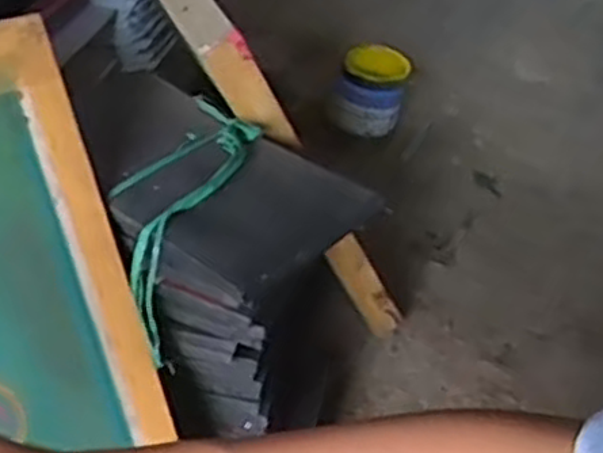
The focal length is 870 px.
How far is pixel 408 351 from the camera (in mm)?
1040

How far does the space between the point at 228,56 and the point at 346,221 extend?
163 millimetres

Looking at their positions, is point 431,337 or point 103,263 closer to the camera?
point 103,263

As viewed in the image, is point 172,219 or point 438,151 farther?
point 438,151

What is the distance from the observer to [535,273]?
1.179 m

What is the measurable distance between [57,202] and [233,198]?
0.132 metres

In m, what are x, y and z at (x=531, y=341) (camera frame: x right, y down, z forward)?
(0.274, 0.136, 1.042)

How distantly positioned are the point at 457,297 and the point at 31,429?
66.5cm

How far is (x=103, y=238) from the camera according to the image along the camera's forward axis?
649mm

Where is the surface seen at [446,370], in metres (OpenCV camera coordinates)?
(0.171, 0.170, 1.038)

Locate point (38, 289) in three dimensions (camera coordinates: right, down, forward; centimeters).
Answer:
(-18.8, 4.5, 62.2)

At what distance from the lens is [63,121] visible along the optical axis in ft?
2.046

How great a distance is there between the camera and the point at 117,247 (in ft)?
2.151

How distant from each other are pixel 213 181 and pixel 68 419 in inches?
8.04

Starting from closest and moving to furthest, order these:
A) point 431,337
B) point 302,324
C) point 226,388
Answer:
point 226,388
point 302,324
point 431,337

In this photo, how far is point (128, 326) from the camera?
2.159 feet

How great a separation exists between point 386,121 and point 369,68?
0.090 metres

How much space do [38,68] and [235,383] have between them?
0.995 feet

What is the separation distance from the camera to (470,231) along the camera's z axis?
1.188 m

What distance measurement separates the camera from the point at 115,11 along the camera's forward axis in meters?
1.055

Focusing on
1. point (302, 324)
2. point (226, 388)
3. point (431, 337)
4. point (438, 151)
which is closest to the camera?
point (226, 388)

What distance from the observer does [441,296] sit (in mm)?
1133

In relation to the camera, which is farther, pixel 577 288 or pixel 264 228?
pixel 577 288
